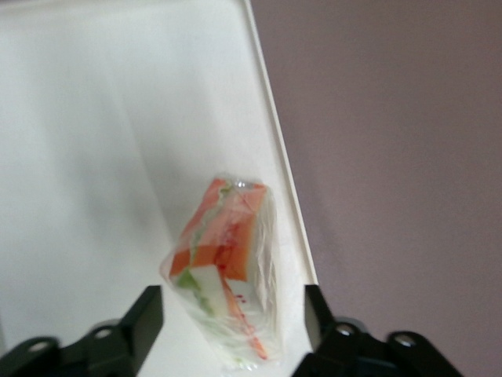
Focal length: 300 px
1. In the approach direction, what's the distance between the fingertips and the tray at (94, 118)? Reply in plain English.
The axial distance from the jaws to the tray at (94, 118) is 102 millimeters.
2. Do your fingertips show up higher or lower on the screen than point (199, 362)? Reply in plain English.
In the camera image, the fingertips appear higher than point (199, 362).
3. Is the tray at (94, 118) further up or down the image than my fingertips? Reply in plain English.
The tray at (94, 118) is further up in the image.
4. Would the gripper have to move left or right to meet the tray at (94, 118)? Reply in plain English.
The side of the gripper that the tray at (94, 118) is on is the left.
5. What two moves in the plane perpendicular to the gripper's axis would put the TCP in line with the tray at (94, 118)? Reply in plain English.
To line the gripper up with the tray at (94, 118) in its own frame, it should move 121 millimeters left and 99 millimeters up.
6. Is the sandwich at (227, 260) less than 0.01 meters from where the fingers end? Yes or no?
No
